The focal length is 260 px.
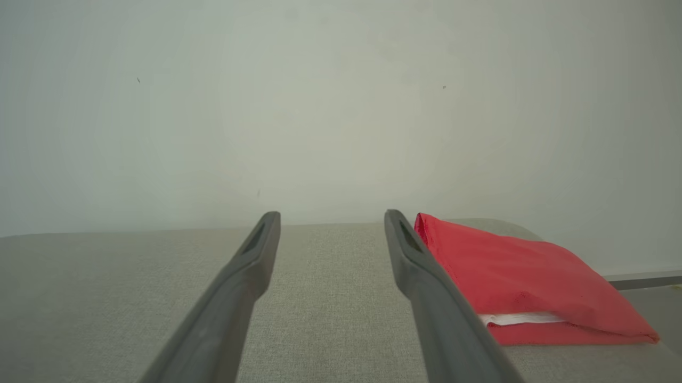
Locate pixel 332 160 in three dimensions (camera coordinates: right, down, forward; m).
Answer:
(-0.019, -0.101, 0.531)

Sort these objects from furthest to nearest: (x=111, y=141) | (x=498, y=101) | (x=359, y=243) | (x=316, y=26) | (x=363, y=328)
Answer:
(x=111, y=141) → (x=498, y=101) → (x=316, y=26) → (x=359, y=243) → (x=363, y=328)

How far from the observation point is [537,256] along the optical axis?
29.7 centimetres

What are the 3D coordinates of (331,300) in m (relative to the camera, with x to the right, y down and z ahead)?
(-0.010, 0.096, 0.277)

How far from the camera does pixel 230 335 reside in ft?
0.212

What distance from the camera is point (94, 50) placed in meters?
0.457

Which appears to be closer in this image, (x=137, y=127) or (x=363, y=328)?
(x=363, y=328)

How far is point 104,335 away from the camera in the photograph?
244 millimetres

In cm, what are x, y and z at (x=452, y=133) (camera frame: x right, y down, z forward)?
(21.4, -14.8, 50.2)

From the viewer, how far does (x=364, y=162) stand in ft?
1.740

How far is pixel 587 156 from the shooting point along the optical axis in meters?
0.511

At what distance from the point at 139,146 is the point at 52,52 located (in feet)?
0.733

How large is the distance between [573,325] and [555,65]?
1.493 ft

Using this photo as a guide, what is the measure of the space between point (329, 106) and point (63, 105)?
0.536 meters

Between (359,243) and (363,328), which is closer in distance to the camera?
(363,328)

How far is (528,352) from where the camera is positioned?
8.71 inches

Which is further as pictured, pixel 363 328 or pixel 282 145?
pixel 282 145

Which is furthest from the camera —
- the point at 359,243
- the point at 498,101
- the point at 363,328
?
the point at 498,101

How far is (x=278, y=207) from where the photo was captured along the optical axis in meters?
0.580

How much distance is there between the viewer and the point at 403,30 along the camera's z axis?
435mm

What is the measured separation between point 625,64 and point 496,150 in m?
0.262

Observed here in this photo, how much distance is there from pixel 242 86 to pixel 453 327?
0.530 metres

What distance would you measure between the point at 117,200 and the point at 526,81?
87.6cm
